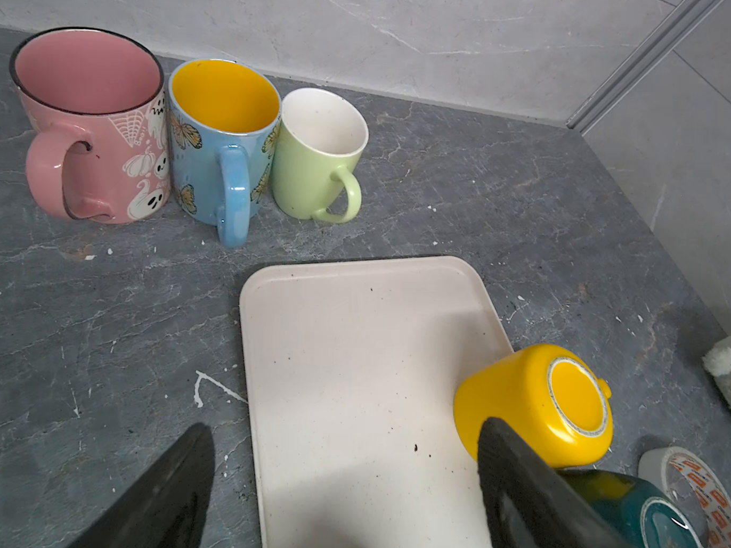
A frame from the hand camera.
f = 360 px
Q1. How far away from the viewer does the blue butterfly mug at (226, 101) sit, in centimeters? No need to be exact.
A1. 32 cm

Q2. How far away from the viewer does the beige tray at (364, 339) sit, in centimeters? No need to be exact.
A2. 34 cm

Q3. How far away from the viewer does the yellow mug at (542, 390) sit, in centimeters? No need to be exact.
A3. 25 cm

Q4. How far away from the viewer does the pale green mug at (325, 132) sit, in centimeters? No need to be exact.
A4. 37 cm

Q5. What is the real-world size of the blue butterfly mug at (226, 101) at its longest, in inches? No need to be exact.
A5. 6 in

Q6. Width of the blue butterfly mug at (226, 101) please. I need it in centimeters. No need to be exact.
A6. 8 cm

